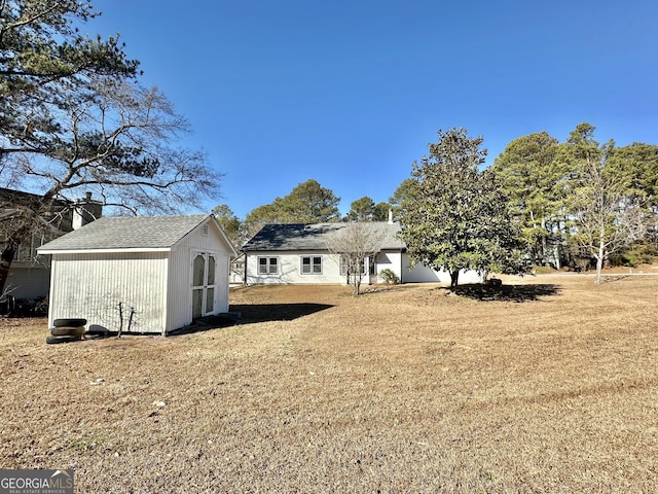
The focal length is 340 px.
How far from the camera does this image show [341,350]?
7.34 metres

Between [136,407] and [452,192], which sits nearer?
[136,407]

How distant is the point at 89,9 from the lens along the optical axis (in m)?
11.8

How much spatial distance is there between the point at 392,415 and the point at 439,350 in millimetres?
3434

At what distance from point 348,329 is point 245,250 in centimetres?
1698

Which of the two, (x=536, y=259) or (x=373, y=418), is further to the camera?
(x=536, y=259)

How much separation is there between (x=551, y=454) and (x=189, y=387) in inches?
186

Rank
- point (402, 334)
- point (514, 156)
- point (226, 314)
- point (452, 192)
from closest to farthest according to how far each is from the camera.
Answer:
1. point (402, 334)
2. point (226, 314)
3. point (452, 192)
4. point (514, 156)

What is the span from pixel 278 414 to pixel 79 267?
27.7 ft

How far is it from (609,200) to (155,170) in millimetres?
24315

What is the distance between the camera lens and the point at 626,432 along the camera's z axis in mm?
3596

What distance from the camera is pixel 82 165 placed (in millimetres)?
13352

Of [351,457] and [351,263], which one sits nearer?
[351,457]

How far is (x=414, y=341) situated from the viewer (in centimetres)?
806

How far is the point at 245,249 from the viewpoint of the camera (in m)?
25.0

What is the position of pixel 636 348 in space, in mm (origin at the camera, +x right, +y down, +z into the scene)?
(6212, 2043, 6812)

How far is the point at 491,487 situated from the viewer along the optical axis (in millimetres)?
2756

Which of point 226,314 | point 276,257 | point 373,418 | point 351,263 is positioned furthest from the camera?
point 276,257

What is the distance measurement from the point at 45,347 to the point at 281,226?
20.3 metres

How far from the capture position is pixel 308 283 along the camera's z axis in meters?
24.2

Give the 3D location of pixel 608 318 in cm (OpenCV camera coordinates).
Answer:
(811, 208, 981)

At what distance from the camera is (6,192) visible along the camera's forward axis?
13242mm

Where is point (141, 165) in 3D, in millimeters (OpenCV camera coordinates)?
(-8247, -3593, 14844)
